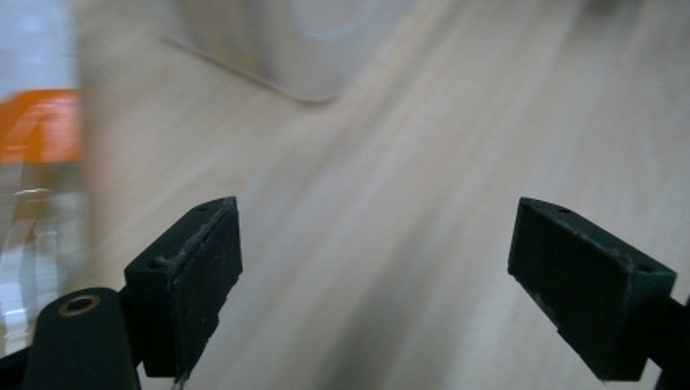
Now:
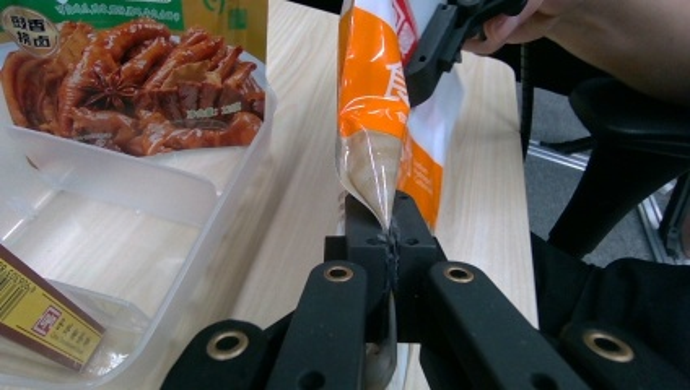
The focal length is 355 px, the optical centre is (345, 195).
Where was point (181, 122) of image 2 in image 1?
out of view
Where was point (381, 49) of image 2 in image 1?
out of view
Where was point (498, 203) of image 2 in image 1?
out of view
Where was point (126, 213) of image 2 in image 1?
out of view
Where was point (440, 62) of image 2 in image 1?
moved
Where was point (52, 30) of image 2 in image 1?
out of view
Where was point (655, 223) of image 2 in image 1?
out of view
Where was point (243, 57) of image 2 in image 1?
out of view
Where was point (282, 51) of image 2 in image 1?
out of view
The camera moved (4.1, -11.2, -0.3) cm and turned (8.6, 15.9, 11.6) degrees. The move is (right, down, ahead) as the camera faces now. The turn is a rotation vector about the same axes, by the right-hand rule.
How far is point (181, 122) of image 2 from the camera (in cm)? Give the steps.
Same point in image 1: out of view, so can't triangulate
Depth ≈ 26.6 cm
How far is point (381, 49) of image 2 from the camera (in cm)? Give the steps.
Same point in image 1: out of view, so can't triangulate
Depth ≈ 10.6 cm
